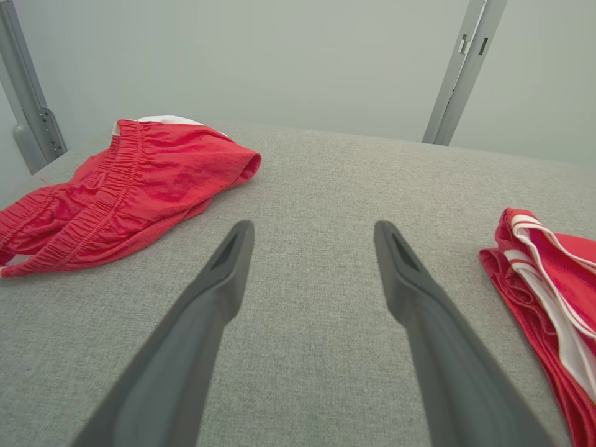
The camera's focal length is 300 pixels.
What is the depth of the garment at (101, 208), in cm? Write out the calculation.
True span ≈ 20.0 cm
Opposite edges: (5, 276), (213, 129)
Apparent span = √((213 - 5)² + (276 - 129)²) = 255 px
Distance from the camera = focal length × true span / apparent span = 300 × 20.0 / 255 = 23.5 cm
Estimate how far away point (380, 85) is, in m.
0.704
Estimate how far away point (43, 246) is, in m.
0.204
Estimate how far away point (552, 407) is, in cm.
17.1
